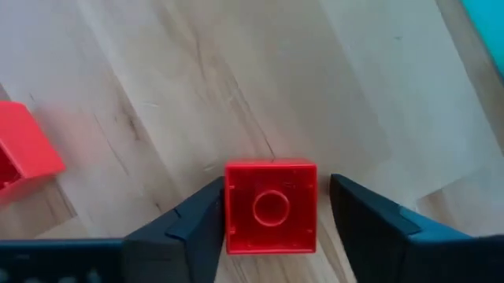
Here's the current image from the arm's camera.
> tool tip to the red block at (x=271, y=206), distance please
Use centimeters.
About 1.9 cm
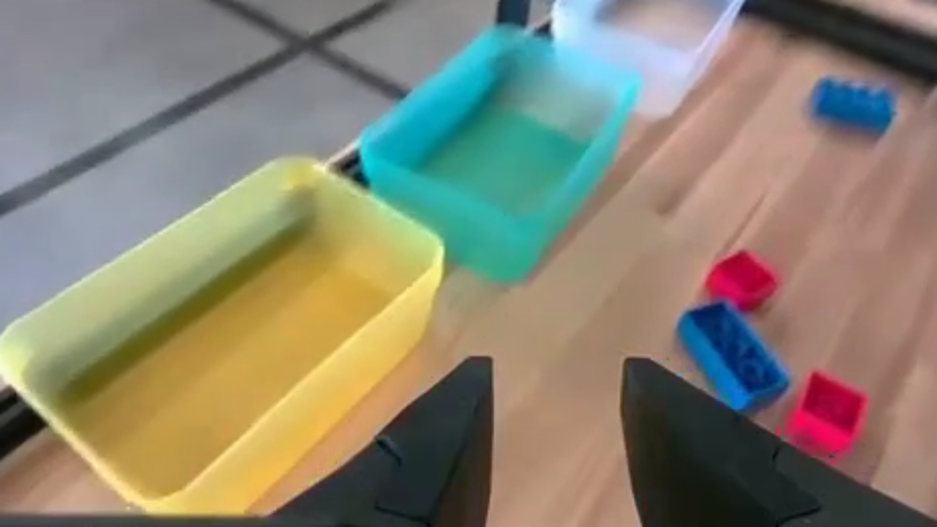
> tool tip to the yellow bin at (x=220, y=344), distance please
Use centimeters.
About 31.4 cm
